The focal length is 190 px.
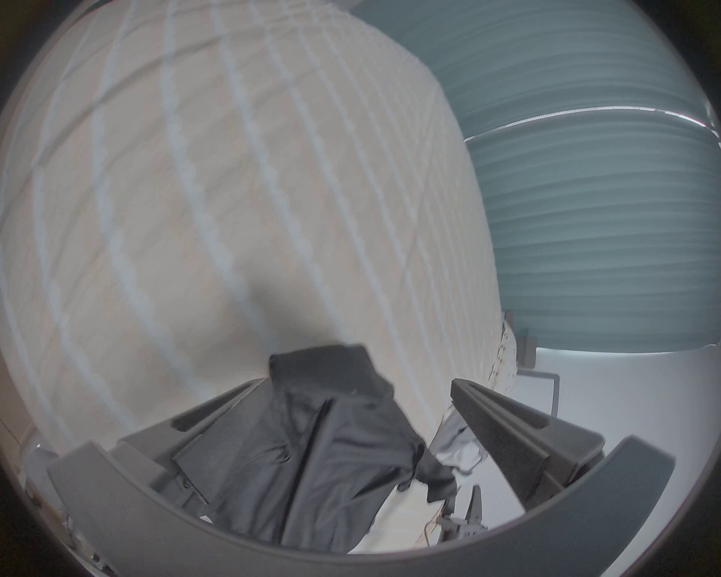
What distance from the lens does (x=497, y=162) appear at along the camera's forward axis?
0.951m

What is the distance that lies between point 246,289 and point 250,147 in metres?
0.140

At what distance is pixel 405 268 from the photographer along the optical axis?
31.9 cm

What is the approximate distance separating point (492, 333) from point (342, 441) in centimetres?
95.2

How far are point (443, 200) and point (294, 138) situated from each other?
0.407 metres

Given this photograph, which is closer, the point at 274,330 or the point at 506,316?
the point at 274,330

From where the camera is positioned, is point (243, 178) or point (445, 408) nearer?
point (243, 178)

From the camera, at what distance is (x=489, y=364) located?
81.8 cm

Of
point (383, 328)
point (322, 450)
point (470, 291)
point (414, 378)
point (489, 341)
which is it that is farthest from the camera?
point (489, 341)

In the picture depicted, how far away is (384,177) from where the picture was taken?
0.289 m

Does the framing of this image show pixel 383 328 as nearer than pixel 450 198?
Yes

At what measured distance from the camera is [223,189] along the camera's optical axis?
0.456 feet

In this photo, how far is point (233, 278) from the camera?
0.148 meters

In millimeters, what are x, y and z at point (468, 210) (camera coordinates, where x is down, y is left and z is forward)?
(-289, -403, 633)

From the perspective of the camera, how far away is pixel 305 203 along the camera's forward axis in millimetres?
196

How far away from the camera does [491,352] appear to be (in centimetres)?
84.6

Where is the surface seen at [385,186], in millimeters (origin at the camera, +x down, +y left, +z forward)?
(-162, -41, 289)

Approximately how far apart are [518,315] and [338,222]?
1.753m

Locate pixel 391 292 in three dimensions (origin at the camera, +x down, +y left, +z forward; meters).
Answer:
(0.006, -0.047, 0.291)

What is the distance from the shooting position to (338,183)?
226 millimetres

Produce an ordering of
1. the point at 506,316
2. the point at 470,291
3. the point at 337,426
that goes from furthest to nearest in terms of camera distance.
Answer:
the point at 506,316 → the point at 470,291 → the point at 337,426

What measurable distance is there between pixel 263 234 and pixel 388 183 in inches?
8.82

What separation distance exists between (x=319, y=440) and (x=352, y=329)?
138mm
